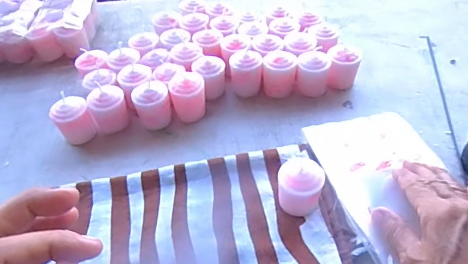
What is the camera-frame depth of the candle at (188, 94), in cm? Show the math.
Edges: (186, 71), (186, 122)
Physical size across the view ≈ 5.6 cm
Apparent size = 122 - 71 = 51 px
Focal length ≈ 390 px
Depth = focal length · physical size / apparent size = 390 · 5.6 / 51 = 42.8 cm
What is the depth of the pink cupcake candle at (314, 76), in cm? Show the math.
Edges: (314, 50), (314, 97)
Physical size across the view ≈ 5.3 cm
Apparent size = 97 - 50 = 47 px
Depth = focal length · physical size / apparent size = 390 · 5.3 / 47 = 44.0 cm
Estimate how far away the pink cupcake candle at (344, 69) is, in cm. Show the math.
Edges: (344, 44), (344, 89)
Physical size across the view ≈ 5.3 cm
Apparent size = 89 - 44 = 45 px
Depth = focal length · physical size / apparent size = 390 · 5.3 / 45 = 45.9 cm
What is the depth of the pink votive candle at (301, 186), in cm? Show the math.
Edges: (301, 157), (301, 216)
Physical size across the view ≈ 5.1 cm
Apparent size = 216 - 157 = 59 px
Depth = focal length · physical size / apparent size = 390 · 5.1 / 59 = 33.7 cm
